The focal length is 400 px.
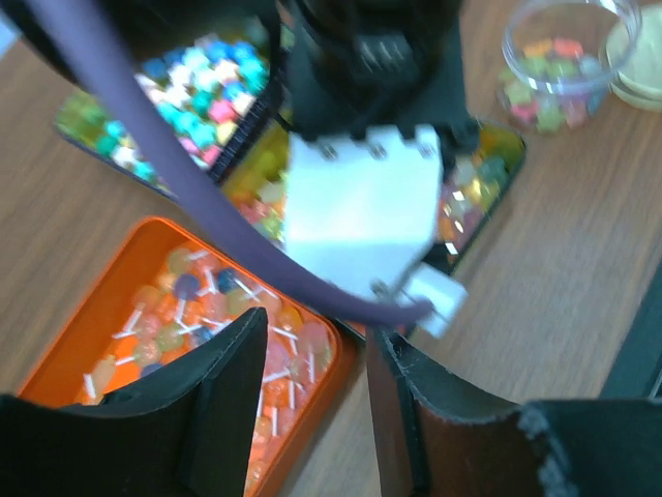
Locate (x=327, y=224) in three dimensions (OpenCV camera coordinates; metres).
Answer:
(-0.004, -0.010, 0.150)

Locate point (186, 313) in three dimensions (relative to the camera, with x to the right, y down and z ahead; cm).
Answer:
(-12.3, 5.0, 32.7)

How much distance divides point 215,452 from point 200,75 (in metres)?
0.382

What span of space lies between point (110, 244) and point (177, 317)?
0.107 meters

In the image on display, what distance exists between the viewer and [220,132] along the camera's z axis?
0.359 metres

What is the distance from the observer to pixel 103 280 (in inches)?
11.56

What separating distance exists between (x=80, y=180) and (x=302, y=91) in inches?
13.17

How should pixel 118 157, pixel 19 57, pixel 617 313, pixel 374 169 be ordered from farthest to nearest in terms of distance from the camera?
1. pixel 19 57
2. pixel 118 157
3. pixel 617 313
4. pixel 374 169

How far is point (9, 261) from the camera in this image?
1.274ft

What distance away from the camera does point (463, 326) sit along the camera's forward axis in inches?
11.37

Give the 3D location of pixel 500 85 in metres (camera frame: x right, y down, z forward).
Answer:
(0.136, -0.139, 0.335)

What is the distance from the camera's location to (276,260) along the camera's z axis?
7.9 centimetres

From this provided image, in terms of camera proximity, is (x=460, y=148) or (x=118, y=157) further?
(x=118, y=157)

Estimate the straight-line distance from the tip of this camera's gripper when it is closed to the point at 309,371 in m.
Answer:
0.155

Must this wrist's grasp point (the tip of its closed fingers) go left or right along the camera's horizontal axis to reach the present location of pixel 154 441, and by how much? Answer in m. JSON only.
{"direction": "left", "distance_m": 0.017}

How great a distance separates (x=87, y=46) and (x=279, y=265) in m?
0.047

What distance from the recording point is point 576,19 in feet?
1.108

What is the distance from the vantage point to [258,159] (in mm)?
332

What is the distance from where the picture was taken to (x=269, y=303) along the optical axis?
313 millimetres

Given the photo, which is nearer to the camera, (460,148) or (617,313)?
(460,148)

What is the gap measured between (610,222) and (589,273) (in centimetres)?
4.3

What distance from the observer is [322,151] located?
6.52 inches

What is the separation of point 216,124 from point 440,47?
272mm

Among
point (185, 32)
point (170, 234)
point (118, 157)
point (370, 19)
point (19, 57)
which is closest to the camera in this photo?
point (185, 32)

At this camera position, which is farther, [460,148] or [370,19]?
[460,148]

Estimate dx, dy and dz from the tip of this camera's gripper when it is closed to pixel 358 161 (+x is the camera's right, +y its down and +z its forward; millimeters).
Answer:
(16, -61, 14)

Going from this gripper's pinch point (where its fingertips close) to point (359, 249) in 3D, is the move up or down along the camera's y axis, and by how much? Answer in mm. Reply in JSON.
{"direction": "up", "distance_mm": 25}
